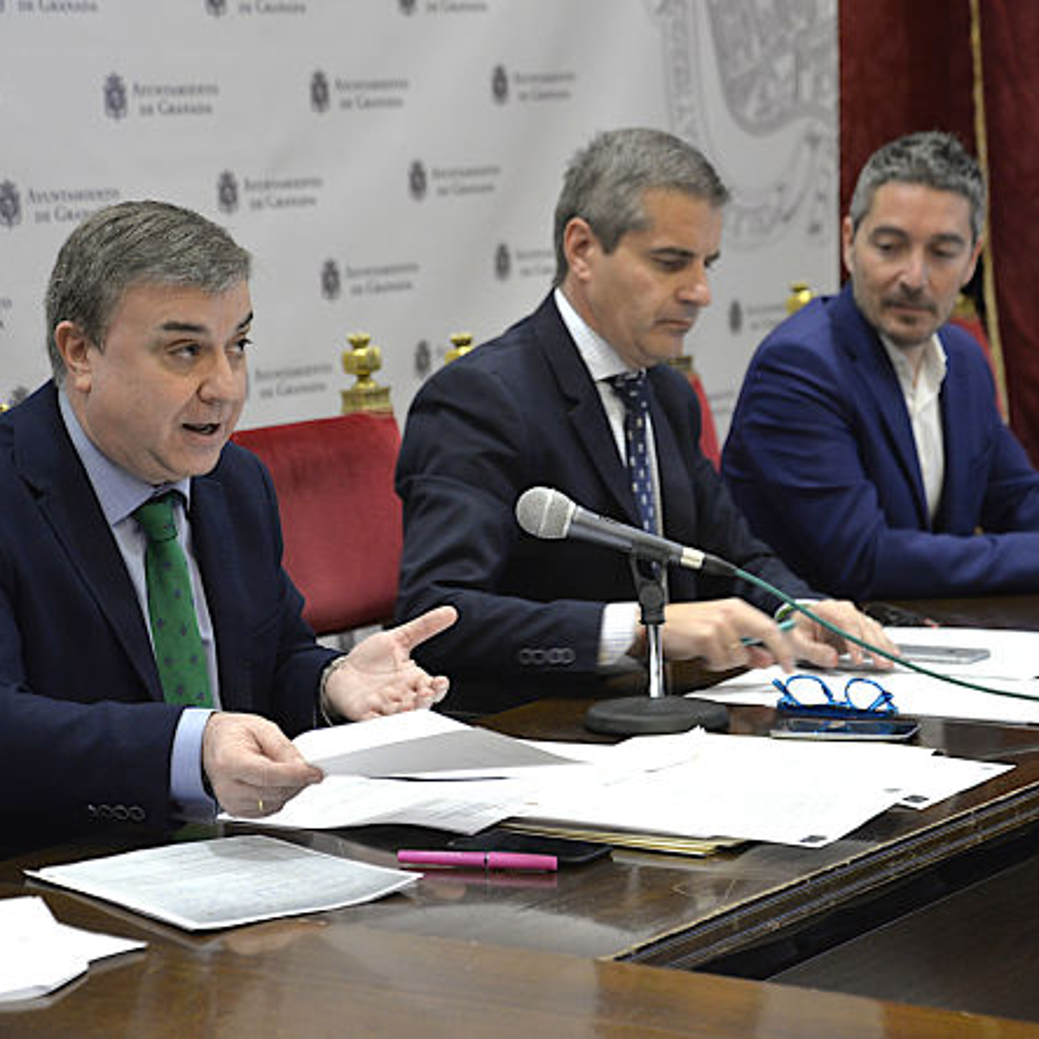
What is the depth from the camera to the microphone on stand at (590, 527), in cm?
369.6
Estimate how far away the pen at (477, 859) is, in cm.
311.4
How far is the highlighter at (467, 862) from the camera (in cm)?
311.4
